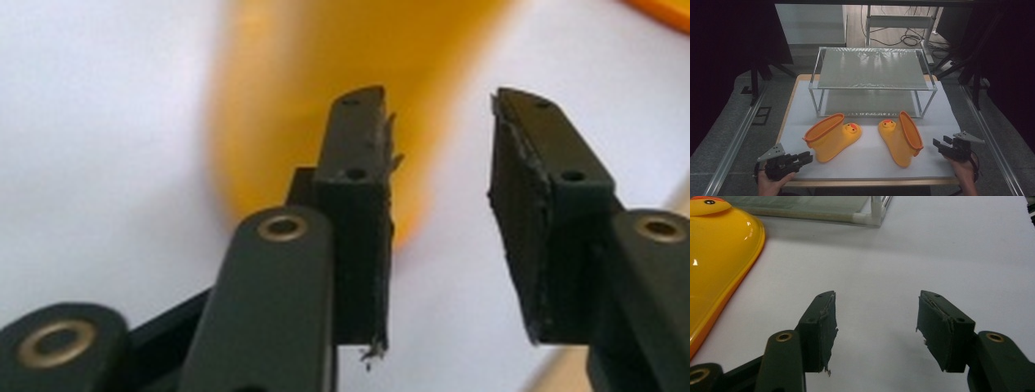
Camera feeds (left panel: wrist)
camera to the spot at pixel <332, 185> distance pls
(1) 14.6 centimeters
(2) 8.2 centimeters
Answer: (2) 8.2 centimeters
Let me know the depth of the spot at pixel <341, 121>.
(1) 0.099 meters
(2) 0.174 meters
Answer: (1) 0.099 meters
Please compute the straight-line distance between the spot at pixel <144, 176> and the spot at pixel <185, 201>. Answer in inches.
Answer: 0.6 inches
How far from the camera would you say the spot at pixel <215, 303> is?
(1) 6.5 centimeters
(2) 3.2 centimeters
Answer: (1) 6.5 centimeters
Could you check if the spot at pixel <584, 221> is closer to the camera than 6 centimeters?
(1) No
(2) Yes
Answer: (1) No
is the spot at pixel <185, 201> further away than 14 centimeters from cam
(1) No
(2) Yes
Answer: (2) Yes
